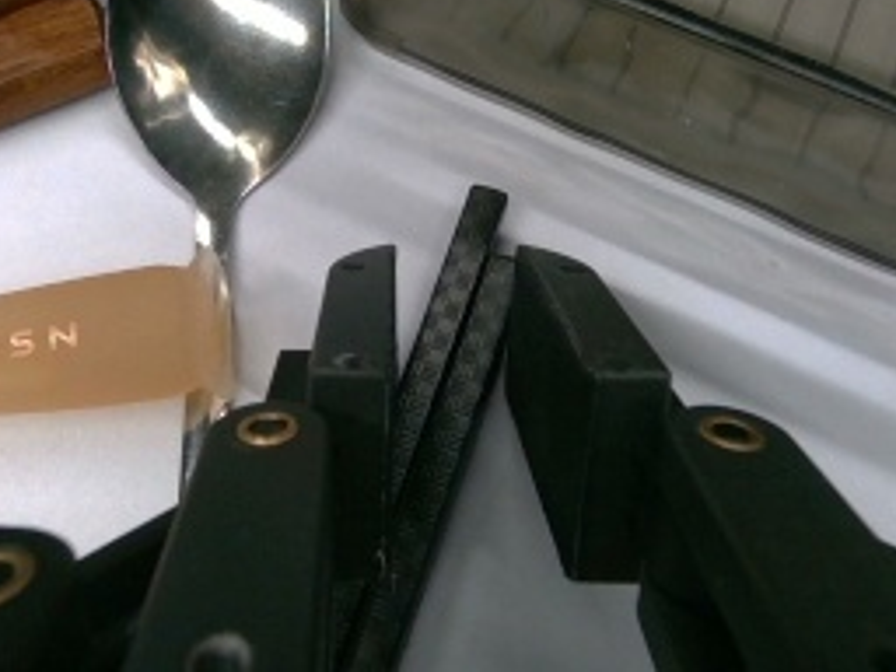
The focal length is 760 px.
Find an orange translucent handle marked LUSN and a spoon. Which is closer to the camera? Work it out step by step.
Orange translucent handle marked LUSN: pixel (113, 337), depth ≈ 9.6 cm
Spoon: pixel (215, 12), depth ≈ 12.0 cm
Comparison: 9.6 < 12.0
Closer to the camera: orange translucent handle marked LUSN
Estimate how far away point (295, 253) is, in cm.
11.9
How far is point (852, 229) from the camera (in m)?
0.112
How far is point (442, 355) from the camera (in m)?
0.093
